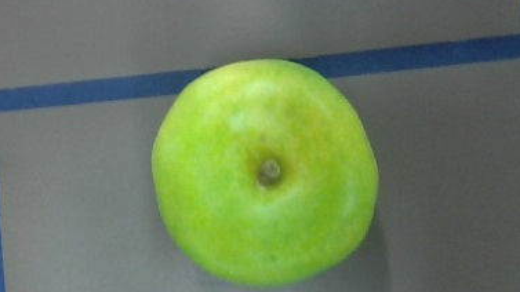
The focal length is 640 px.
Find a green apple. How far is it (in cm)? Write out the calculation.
Location: (268, 178)
Edges: (221, 66), (303, 277)
Size in the image = √((303 − 221)² + (277 − 66)²) = 226 px
Actual size ≈ 7.9 cm
Depth = focal length × actual size ÷ size in the image = 640 × 7.9 ÷ 226 = 22.4 cm
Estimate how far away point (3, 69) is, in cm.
26.4
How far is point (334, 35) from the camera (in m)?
0.26
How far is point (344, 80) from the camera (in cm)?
25.6
